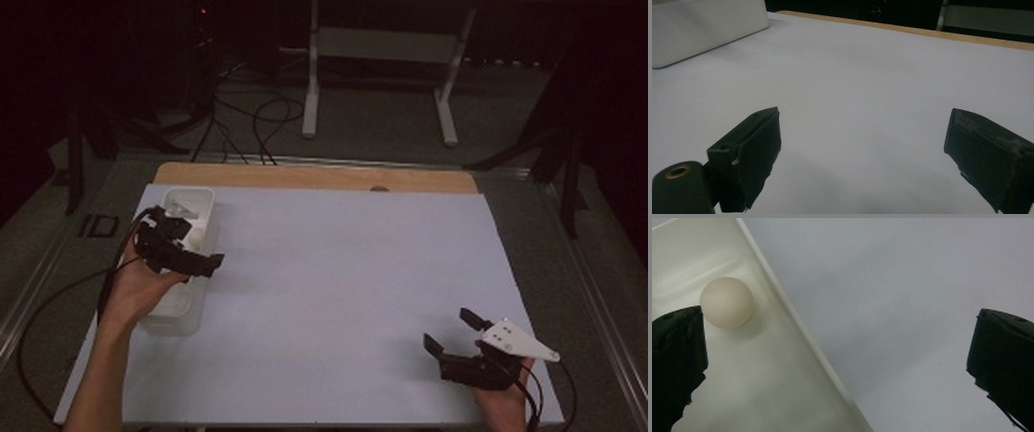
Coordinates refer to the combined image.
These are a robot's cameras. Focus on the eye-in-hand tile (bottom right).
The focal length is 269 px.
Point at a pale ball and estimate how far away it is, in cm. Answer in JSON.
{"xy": [728, 303], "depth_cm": 17.6}
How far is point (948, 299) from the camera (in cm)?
22.3
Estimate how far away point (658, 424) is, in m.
0.065
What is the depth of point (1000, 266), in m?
0.232
